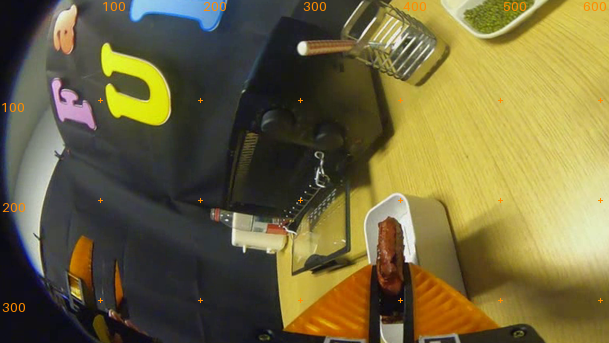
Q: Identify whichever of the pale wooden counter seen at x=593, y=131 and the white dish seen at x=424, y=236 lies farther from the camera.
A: The white dish.
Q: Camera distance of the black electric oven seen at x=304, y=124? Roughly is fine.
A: 283mm.
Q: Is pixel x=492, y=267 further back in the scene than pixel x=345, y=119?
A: No.
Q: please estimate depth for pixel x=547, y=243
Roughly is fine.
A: 94mm.
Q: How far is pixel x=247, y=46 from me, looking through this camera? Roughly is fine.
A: 523mm.
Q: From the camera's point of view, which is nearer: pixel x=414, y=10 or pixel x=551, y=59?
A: Pixel x=551, y=59.
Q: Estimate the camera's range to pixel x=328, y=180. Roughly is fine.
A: 342mm.
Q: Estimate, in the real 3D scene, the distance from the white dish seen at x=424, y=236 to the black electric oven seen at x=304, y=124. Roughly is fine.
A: 186mm.
